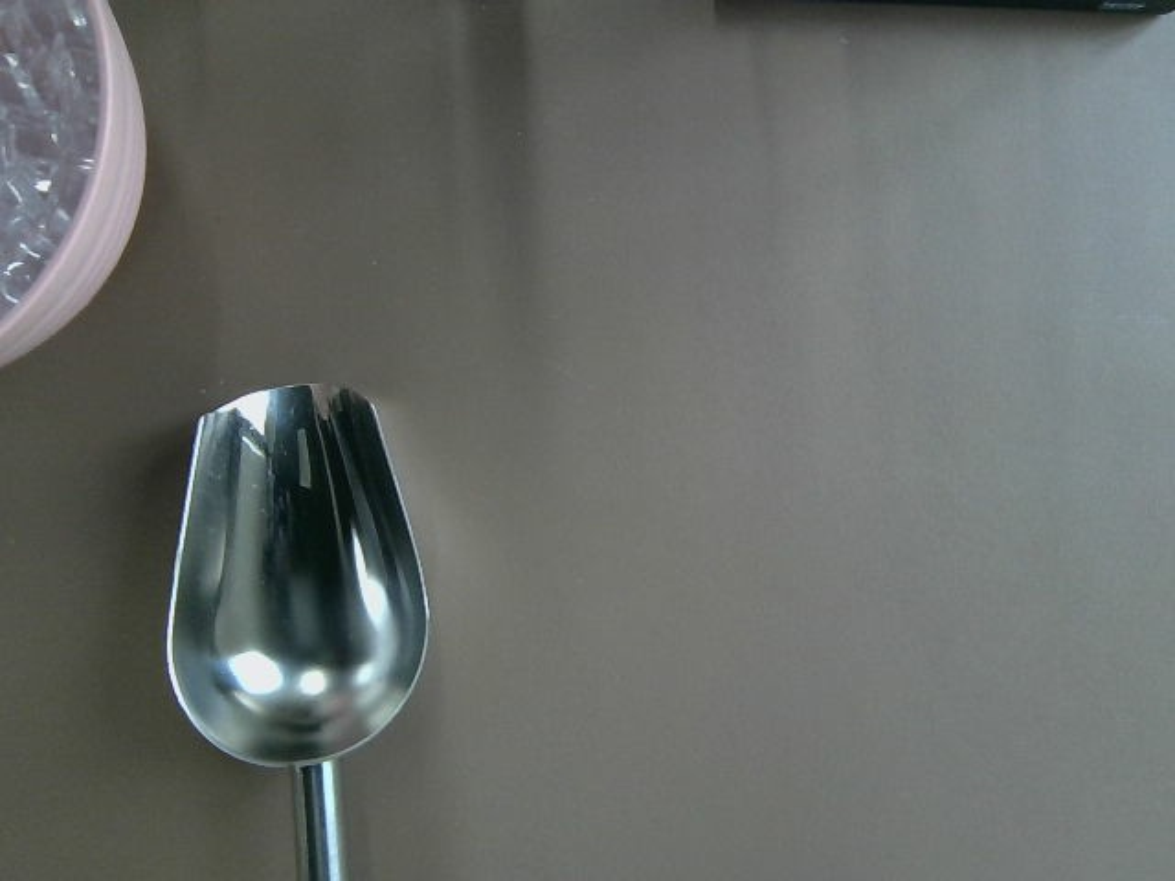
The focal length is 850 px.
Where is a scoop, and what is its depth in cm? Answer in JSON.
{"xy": [300, 606], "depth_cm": 33.2}
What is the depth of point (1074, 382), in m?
0.377
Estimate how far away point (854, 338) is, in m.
0.371
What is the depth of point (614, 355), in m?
0.365
